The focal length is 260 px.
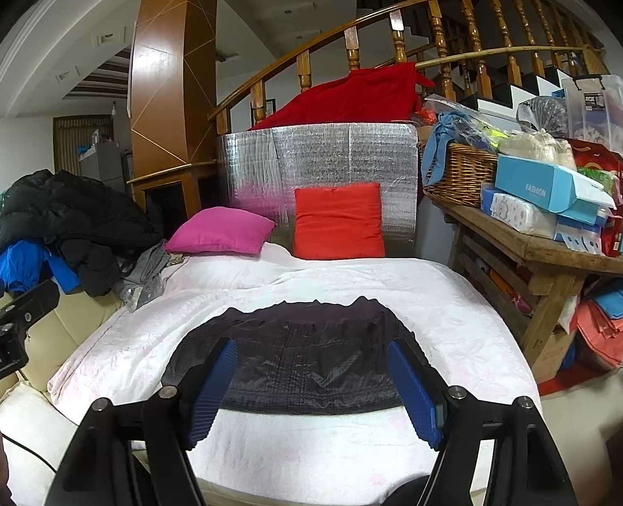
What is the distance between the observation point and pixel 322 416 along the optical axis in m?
0.372

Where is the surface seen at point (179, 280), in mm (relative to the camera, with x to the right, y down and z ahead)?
(-508, 100, 889)

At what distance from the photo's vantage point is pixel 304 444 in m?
0.328

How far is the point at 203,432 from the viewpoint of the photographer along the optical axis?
0.066m

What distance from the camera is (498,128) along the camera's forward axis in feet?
1.994

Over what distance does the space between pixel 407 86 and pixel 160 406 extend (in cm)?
133.4

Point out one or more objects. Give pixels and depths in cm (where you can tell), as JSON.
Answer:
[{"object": "rough wooden table", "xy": [546, 252]}, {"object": "light blue cardboard box", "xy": [543, 189]}, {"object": "jacket", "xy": [305, 351], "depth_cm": 45.2}, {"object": "woven wicker basket", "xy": [459, 173], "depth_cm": 73.4}]

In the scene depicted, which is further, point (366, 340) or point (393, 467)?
point (366, 340)

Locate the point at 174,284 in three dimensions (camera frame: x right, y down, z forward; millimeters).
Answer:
(-529, 116, 885)

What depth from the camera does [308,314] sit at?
60.6 centimetres

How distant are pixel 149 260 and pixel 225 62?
12.886 ft

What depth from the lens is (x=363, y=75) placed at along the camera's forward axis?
1003 millimetres

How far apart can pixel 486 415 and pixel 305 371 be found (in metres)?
0.385

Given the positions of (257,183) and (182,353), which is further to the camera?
(257,183)

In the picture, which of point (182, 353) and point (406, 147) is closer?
point (182, 353)

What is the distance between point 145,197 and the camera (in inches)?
43.04

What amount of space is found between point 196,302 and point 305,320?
0.399 meters

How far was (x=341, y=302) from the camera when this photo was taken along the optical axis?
721 millimetres
